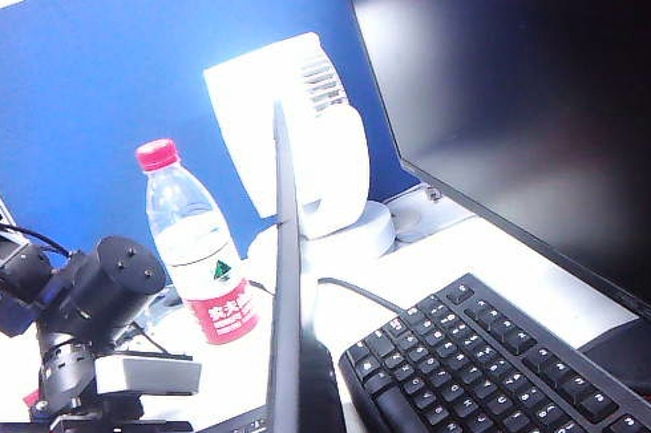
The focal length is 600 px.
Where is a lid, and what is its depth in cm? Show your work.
Position in the image: (157, 154)
Edges: (139, 160), (175, 148)
Apparent span = √((175 − 139)² + (160 − 148)²) = 38 px
True span ≈ 3.0 cm
Depth = focal length × true span ÷ apparent span = 600 × 3.0 ÷ 38 = 47.4 cm
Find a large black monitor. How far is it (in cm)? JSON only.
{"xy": [570, 81], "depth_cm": 23.8}
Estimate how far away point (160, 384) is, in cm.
39.8
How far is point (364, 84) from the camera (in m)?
0.78
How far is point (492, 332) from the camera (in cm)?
45.0
